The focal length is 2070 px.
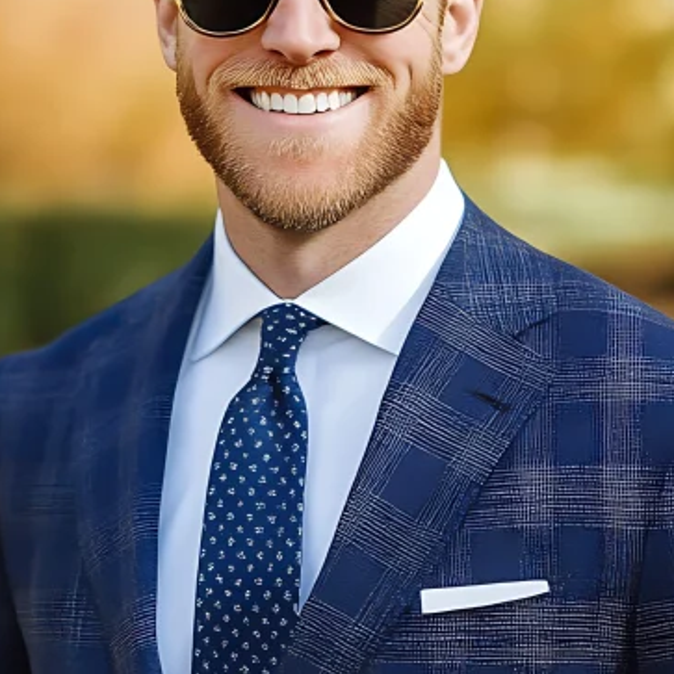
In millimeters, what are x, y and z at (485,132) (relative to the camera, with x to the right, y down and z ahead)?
(1641, -2255, 22987)

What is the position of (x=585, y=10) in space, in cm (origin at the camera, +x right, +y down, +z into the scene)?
(269, -353, 2249)

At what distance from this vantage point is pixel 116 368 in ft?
7.74

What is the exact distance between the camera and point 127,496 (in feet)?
7.25

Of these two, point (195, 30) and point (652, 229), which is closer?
point (195, 30)

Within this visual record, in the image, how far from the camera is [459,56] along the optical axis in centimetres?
232

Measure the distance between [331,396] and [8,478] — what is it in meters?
0.41

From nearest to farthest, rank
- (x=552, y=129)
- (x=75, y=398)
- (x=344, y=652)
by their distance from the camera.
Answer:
(x=344, y=652), (x=75, y=398), (x=552, y=129)

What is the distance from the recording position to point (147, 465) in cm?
223

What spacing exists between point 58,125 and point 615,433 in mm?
22750

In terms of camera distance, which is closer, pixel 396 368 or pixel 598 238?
pixel 396 368

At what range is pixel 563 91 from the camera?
2314 cm

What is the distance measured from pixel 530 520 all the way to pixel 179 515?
0.40m

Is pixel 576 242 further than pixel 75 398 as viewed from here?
Yes

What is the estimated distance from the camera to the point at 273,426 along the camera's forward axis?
2192 millimetres

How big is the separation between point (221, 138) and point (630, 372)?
1.62 feet

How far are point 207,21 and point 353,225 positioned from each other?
26 cm

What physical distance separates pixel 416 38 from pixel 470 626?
625 millimetres

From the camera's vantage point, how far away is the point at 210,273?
2394mm

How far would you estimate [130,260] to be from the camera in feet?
47.6

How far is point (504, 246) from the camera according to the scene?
2.29 meters

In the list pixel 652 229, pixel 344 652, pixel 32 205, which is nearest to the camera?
pixel 344 652

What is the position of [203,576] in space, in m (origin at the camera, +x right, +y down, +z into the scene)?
(-0.14, 0.25, 2.13)
